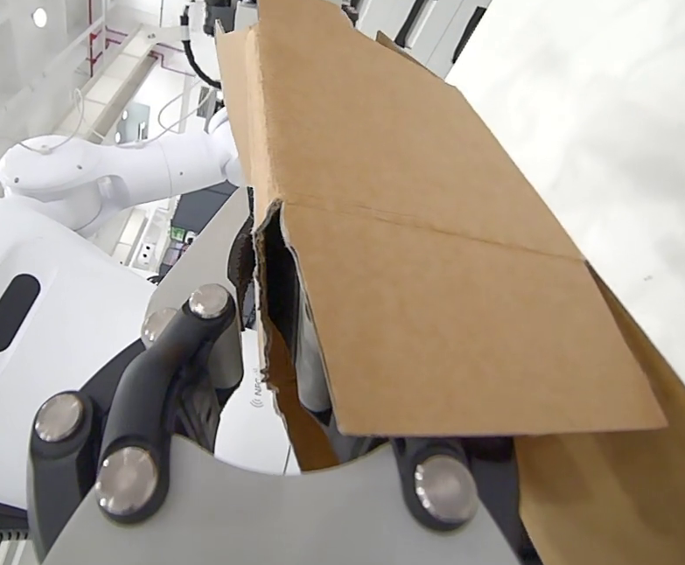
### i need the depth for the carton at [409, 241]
8.6 cm, roughly.

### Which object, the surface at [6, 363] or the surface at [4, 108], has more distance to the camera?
I'd go with the surface at [4, 108].

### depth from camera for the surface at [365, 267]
That's 7.8 cm.

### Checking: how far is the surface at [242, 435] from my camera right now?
Close to 39.2 cm.

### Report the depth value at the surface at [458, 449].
I'd say 7.1 cm.

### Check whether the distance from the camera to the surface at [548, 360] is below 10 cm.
yep

